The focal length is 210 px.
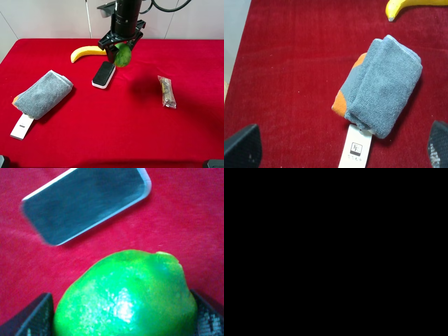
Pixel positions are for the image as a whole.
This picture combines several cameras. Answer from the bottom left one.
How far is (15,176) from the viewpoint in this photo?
233mm

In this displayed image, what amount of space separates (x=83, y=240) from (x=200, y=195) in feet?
0.46

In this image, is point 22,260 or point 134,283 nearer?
point 134,283

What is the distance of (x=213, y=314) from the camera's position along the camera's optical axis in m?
0.10

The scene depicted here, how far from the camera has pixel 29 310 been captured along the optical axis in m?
0.09

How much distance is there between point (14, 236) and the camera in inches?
9.98

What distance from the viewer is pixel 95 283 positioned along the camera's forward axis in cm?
8.5

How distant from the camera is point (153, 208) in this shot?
24.2 cm

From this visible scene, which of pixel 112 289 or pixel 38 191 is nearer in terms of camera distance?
pixel 112 289

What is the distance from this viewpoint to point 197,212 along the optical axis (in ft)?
0.80

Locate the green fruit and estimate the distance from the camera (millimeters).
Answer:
(126,297), 77 millimeters

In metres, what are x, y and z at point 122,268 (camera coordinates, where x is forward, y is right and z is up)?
(0.086, 0.004, -0.007)

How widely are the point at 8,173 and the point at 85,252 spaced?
11.9 centimetres

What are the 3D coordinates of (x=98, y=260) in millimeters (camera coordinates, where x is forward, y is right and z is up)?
(261, -18, -10)

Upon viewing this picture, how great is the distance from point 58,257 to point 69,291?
17.4cm

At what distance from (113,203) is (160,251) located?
0.277 feet

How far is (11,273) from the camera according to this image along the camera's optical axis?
26.7 centimetres
